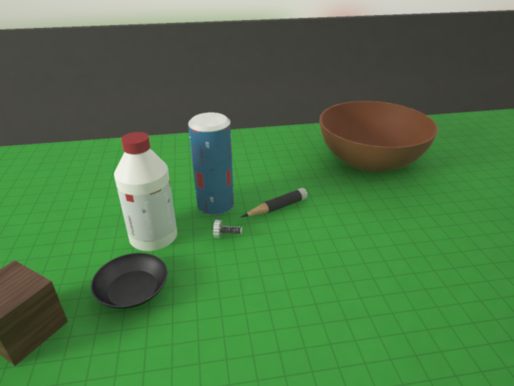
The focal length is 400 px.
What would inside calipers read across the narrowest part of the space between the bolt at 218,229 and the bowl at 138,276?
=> 8 centimetres
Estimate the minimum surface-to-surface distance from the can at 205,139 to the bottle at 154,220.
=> 4 centimetres
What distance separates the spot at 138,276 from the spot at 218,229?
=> 11 centimetres
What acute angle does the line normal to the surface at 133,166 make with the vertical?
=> 57 deg
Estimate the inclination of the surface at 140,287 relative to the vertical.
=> 90 deg
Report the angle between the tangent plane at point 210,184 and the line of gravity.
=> 0 deg
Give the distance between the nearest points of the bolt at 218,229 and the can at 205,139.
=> 3 centimetres
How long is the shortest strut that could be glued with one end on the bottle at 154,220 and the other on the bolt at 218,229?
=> 5 centimetres
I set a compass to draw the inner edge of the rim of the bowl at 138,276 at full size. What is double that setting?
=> 8 centimetres
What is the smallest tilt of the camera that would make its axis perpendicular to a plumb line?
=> 33 deg
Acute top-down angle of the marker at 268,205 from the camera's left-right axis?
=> 32 deg
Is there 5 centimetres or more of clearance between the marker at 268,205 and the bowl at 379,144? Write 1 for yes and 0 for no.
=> 1
